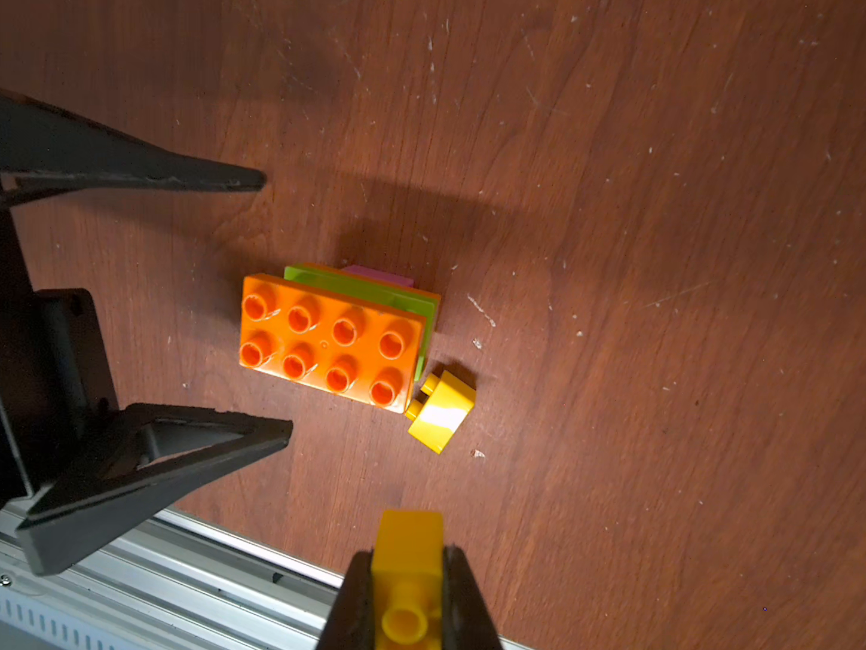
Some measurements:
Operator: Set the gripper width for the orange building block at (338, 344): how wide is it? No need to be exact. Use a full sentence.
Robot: From the image, the width of the orange building block at (338, 344) is estimated at 4cm.
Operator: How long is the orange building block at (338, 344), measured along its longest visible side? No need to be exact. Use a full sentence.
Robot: Measured end to end, the orange building block at (338, 344) is approximately 7cm.
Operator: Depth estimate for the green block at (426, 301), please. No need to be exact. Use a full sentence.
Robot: The estimated depth of the green block at (426, 301) from the camera is 17cm.
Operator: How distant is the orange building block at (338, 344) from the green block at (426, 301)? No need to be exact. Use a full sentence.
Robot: The estimated distance from the orange building block at (338, 344) to the green block at (426, 301) is 4cm.
